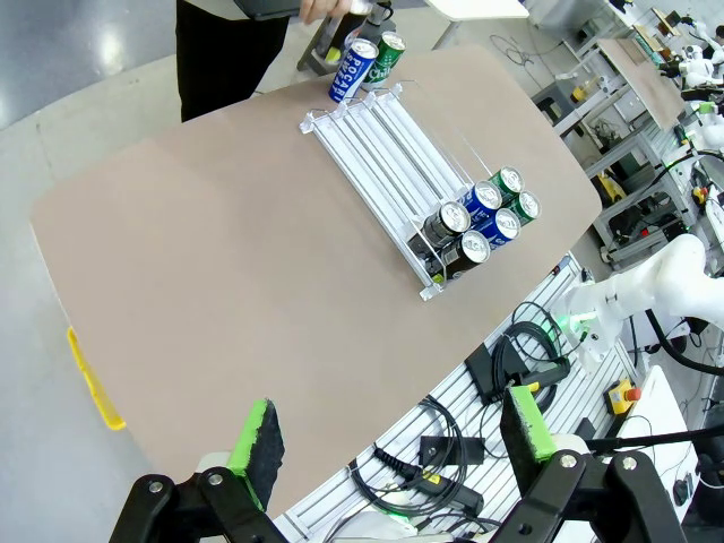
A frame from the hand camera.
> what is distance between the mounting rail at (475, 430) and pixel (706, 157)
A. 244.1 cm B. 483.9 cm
A
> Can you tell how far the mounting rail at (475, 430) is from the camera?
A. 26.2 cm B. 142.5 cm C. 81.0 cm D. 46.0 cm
C
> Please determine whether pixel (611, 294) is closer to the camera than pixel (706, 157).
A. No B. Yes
B
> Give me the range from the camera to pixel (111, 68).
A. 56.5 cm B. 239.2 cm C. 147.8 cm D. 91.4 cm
C
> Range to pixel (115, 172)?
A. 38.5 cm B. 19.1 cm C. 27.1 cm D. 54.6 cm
D
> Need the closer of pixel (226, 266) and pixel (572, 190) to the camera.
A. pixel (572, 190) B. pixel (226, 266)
B
